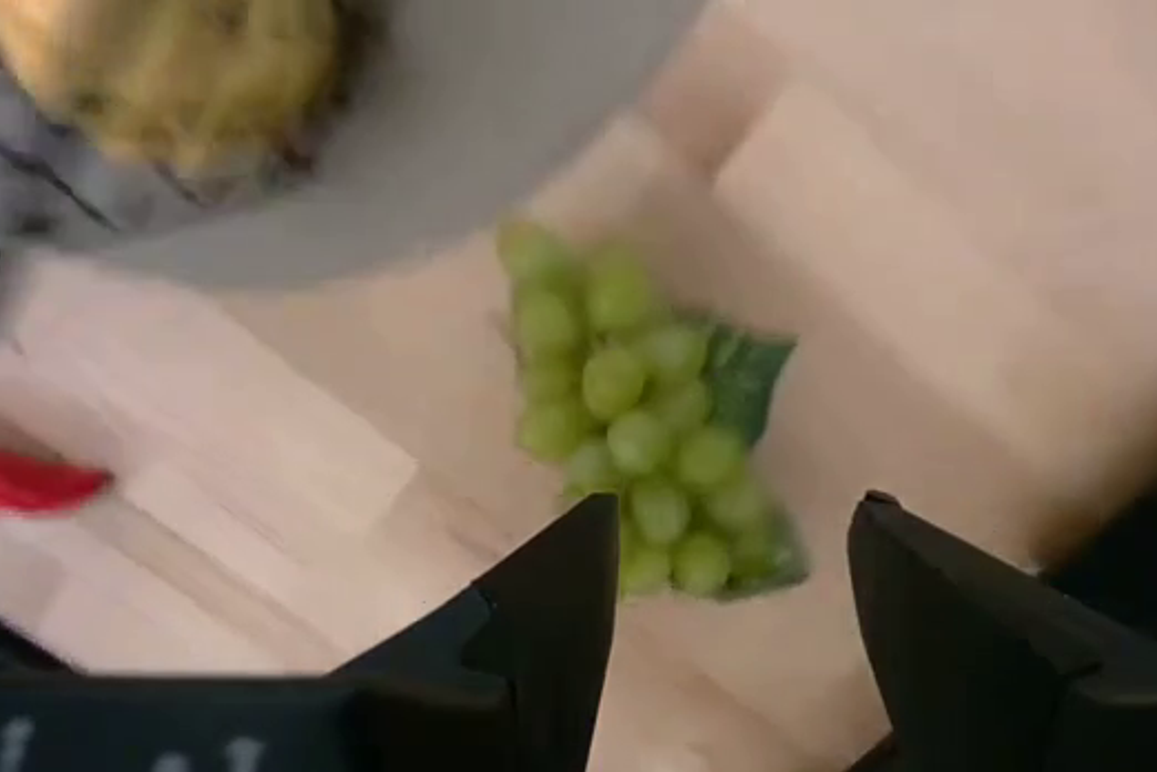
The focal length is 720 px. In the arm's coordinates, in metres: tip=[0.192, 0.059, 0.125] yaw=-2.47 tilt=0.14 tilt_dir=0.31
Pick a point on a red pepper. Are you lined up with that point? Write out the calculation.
Red pepper: at (16, 484)
Spot straight below the gripper: (755, 324)
Offset right in the image: about -0.276 m
Offset up in the image: about -0.064 m
Image right, in the arm's axes = (cos(yaw), sin(yaw)) = (cos(-2.47), sin(-2.47)) = (-0.783, -0.622)
Image up, in the arm's axes = (-sin(yaw), cos(yaw)) = (0.622, -0.783)
Move = offset right * image right + offset up * image up = -0.276 * (-0.783, -0.622) + (-0.064) * (0.622, -0.783) = (0.176, 0.222) m
Target = tip + move = (0.192, 0.059) + (0.176, 0.222) = (0.368, 0.281) m
Length of the move = sqrt(0.176^2 + 0.222^2) = 0.283 m
Lined up (within 0.02 m)? 0.283 >= 0.02, so no
